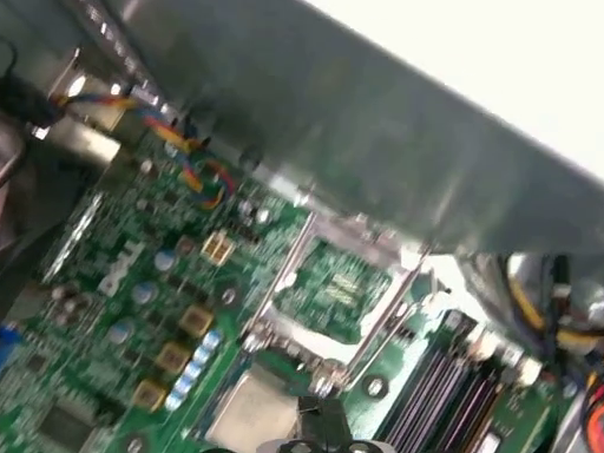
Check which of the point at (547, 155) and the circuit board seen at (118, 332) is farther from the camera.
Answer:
It would be the circuit board seen at (118, 332).
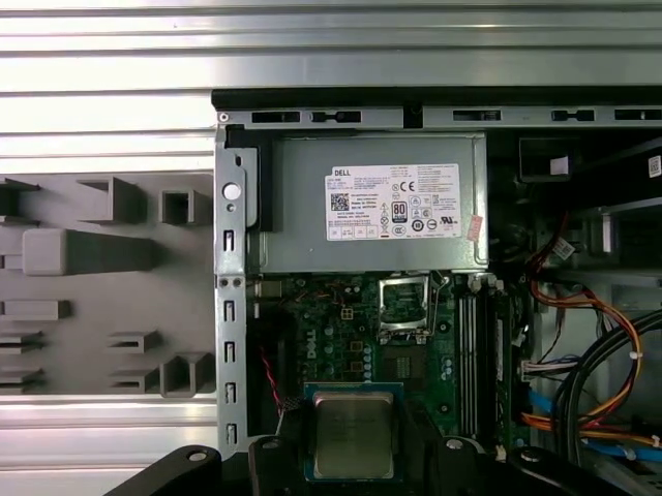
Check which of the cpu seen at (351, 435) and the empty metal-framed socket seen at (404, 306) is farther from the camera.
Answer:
It would be the empty metal-framed socket.
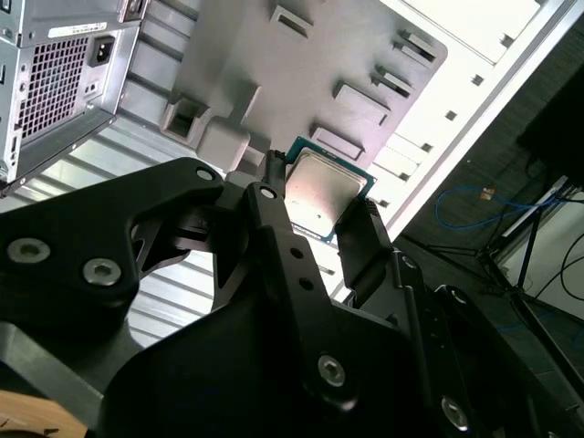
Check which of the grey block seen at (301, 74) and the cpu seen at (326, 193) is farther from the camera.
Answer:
It would be the grey block.
